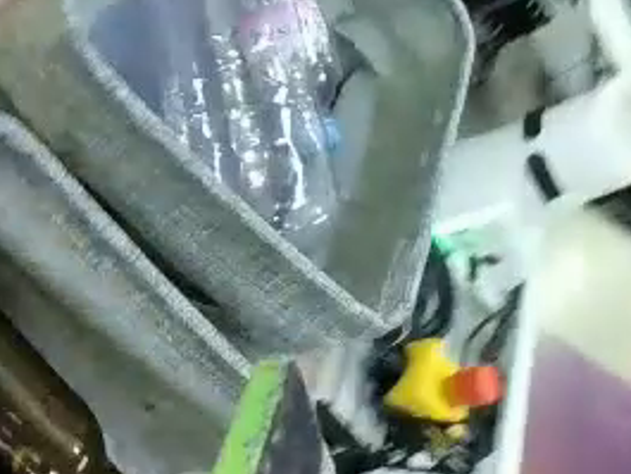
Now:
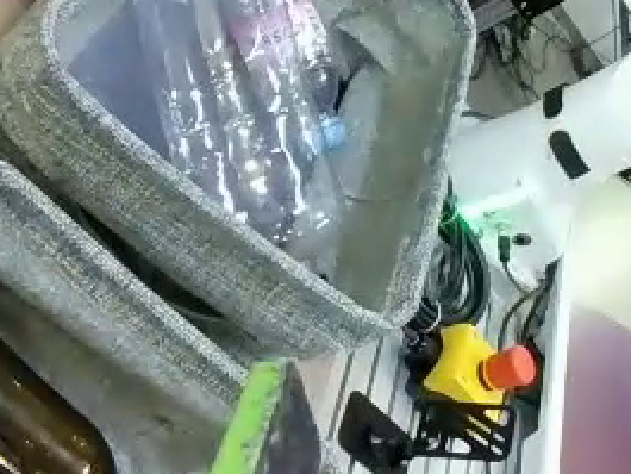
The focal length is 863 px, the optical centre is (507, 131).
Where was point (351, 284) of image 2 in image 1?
[347, 282]
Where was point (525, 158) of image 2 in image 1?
[501, 177]
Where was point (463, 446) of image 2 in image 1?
[424, 461]
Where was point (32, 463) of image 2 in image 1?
[20, 438]
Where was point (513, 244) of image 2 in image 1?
[481, 263]
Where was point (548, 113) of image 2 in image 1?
[528, 133]
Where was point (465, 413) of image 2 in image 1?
[426, 429]
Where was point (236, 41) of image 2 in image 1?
[243, 32]
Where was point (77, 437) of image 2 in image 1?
[70, 416]
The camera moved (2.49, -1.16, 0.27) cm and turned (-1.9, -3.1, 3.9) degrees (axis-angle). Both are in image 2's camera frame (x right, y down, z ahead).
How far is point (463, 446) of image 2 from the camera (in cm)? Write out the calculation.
In image 1: (424, 461)
Lens distortion: too large to triangulate
Depth ≈ 79.0 cm
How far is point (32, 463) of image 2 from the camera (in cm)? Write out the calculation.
In image 1: (20, 438)
Lens distortion: too large to triangulate
Depth ≈ 26.3 cm
